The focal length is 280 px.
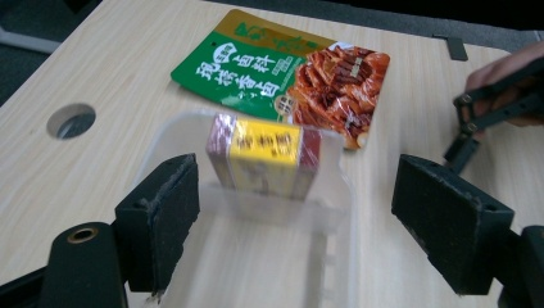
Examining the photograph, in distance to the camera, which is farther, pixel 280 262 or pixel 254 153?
pixel 280 262

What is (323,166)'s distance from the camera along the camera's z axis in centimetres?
21.4

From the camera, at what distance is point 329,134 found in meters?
0.187

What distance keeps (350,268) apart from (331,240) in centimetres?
6.2

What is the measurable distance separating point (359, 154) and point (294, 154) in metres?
0.163

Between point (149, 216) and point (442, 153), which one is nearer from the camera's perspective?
point (149, 216)

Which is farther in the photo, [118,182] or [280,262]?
[118,182]

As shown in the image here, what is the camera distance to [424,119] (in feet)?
1.035

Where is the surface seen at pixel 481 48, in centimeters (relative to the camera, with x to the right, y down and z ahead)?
(29.6, -14.8, 38.7)

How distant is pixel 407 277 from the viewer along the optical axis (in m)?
0.229

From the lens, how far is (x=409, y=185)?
0.289 feet

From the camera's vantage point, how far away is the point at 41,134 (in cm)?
28.9

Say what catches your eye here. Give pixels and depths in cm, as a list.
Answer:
- container [257,256]: 23.3 cm

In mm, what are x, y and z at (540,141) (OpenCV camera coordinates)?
(299, -13, 306)

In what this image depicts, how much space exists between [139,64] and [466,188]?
1.202ft

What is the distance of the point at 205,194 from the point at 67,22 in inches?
65.72

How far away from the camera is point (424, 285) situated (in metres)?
0.227

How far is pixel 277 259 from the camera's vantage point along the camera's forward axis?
0.232 meters
